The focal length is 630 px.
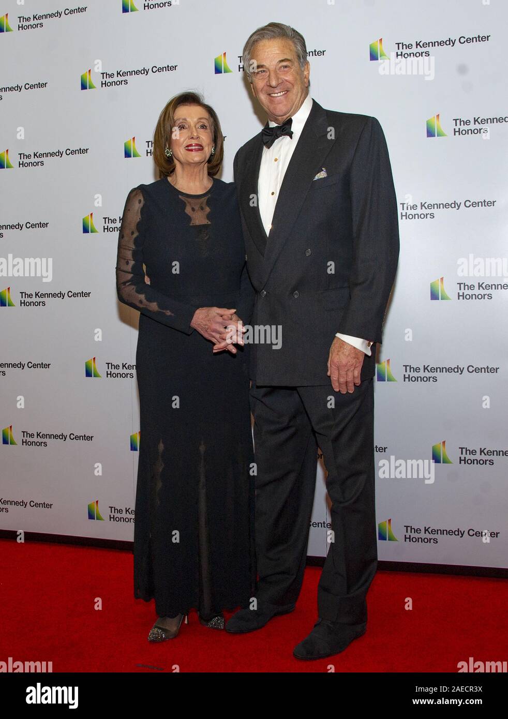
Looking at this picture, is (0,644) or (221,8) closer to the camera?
(0,644)

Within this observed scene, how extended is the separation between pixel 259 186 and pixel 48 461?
2095 millimetres

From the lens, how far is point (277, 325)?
2230 millimetres

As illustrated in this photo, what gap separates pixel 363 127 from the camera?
83.2 inches

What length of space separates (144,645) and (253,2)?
9.48 ft

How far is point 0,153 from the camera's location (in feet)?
11.6

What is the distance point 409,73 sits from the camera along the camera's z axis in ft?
9.53

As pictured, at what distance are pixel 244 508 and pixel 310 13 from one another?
2297 mm

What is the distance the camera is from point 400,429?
3078 millimetres

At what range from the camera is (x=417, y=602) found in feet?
8.80

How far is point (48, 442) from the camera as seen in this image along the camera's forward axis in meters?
3.56

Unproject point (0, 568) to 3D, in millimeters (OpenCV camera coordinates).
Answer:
(-1267, 1044, 3168)

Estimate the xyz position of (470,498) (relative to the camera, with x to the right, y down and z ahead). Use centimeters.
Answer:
(103, 66, 301)

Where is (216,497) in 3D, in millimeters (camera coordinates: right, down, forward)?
(-140, 515, 2365)

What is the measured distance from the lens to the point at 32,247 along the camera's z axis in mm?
3510

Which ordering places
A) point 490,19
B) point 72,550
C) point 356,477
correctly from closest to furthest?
point 356,477 → point 490,19 → point 72,550

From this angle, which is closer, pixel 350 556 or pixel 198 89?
pixel 350 556

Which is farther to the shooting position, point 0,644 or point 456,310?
point 456,310

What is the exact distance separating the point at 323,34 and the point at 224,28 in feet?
1.62

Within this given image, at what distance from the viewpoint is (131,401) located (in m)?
3.41

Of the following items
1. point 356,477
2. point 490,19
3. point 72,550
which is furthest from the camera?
point 72,550

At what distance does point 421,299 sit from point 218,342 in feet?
3.97

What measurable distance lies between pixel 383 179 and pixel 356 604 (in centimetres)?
148
